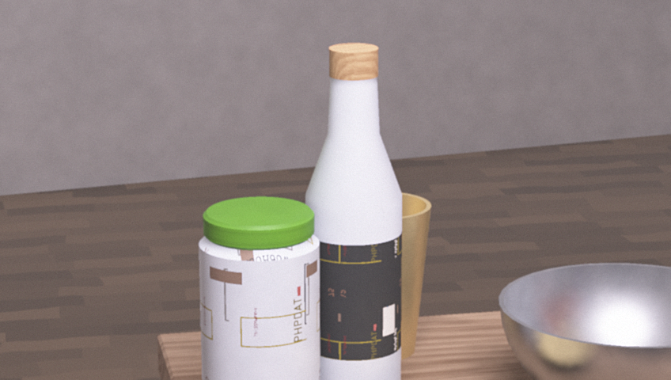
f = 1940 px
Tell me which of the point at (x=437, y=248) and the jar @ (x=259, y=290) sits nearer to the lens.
The jar @ (x=259, y=290).
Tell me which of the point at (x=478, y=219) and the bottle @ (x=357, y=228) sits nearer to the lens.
The bottle @ (x=357, y=228).
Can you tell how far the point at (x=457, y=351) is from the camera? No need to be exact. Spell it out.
Fifty-two inches.
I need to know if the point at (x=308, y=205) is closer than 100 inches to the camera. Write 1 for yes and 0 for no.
1
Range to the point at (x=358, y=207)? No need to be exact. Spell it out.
Forty-six inches.
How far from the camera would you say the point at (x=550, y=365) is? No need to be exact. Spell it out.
Forty-six inches.
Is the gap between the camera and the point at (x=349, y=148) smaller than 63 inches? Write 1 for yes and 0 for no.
1
